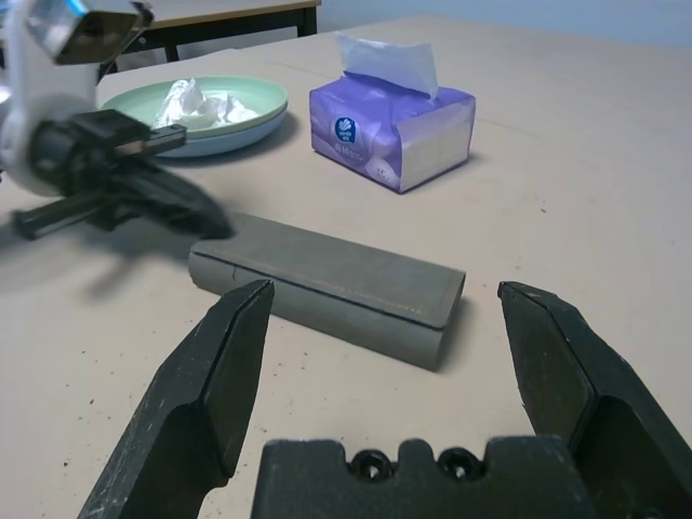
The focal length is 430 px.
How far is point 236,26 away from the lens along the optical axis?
4.008 feet

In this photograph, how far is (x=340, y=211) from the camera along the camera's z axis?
1.061 ft

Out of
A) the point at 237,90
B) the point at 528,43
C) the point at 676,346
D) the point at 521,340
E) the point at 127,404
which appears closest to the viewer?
the point at 521,340

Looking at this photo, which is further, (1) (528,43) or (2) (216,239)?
(1) (528,43)

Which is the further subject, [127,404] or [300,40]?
[300,40]

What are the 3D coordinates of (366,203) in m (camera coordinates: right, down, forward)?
(0.019, -0.043, 0.333)

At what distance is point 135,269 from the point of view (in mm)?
265

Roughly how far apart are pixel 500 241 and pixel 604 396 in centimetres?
23.2

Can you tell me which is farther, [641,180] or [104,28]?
[641,180]

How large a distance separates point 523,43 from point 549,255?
0.752 m

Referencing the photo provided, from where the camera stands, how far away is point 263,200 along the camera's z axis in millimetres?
335

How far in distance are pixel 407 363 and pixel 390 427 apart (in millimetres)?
36

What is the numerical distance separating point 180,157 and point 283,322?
0.232 m

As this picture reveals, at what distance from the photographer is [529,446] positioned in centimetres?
6.1

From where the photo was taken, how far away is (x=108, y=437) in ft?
0.580

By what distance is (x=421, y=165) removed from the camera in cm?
34.7

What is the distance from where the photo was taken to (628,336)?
8.93 inches

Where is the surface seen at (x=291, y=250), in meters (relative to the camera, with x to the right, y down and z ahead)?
(-0.029, -0.005, 0.244)

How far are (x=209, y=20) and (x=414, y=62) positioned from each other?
1050 millimetres

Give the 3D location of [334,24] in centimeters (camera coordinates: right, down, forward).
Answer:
(-3.1, -101.1, 181.4)

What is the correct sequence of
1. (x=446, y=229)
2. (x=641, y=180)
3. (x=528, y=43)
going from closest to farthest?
(x=446, y=229) < (x=641, y=180) < (x=528, y=43)

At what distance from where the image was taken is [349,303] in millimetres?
213

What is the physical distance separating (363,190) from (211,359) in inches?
10.96
